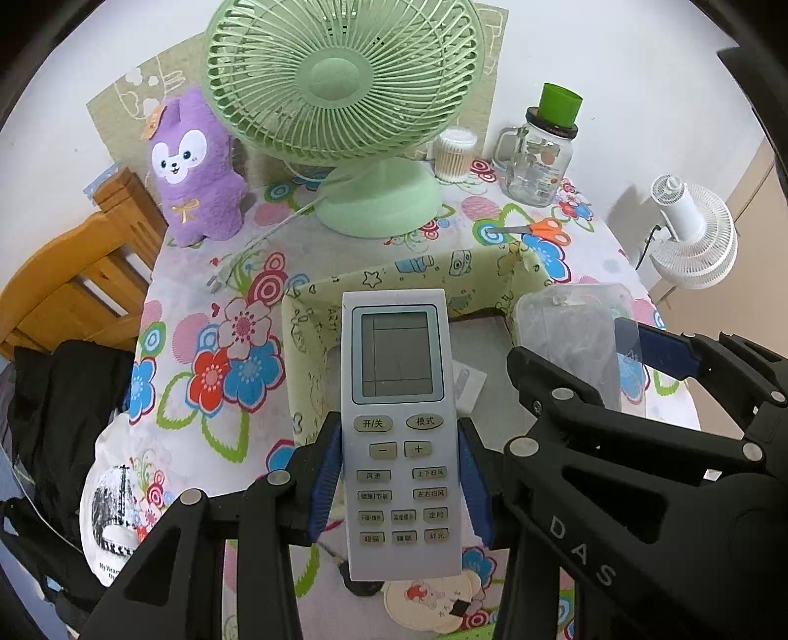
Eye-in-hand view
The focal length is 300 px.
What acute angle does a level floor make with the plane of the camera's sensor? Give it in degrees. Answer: Approx. 29°
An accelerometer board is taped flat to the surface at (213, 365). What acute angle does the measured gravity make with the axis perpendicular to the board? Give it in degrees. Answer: Approx. 0°
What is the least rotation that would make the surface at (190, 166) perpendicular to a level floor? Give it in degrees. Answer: Approx. 29°
